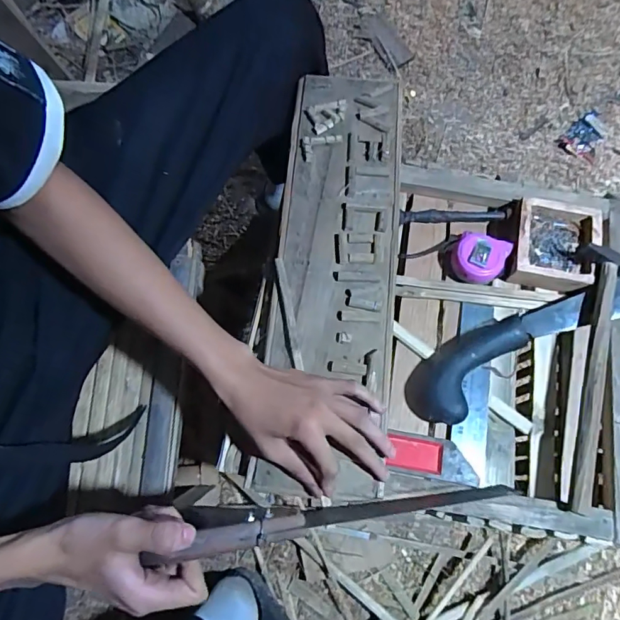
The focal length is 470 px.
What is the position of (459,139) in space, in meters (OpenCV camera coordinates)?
(0.339, -0.386, 1.075)

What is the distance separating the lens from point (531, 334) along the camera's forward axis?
52.4 centimetres

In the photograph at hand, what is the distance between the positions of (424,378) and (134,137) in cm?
39.9

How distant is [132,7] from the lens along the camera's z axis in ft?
3.695

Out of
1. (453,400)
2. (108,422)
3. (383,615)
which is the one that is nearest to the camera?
(453,400)

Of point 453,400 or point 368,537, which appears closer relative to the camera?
point 453,400

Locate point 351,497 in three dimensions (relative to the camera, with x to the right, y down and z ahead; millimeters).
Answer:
(39, 179, 454)

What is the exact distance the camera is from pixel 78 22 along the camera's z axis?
1.139 m

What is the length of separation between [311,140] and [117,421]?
1.342 feet

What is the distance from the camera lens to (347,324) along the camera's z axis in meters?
0.503

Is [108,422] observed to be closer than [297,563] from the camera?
Yes

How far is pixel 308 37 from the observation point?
1.839 ft

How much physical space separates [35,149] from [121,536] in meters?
0.288

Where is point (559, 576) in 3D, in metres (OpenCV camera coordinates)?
(0.422, 0.451, 0.800)

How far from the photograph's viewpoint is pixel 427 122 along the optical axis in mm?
1076

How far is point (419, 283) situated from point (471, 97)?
2.490 feet

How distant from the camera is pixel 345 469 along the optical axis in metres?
0.460

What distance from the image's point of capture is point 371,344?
0.496m

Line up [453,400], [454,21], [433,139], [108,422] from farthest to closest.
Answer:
[454,21]
[433,139]
[108,422]
[453,400]

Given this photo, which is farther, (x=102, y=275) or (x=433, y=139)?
(x=433, y=139)

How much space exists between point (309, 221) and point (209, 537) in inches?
13.45

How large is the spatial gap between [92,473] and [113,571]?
22.6 cm

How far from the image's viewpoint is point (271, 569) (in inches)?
31.96
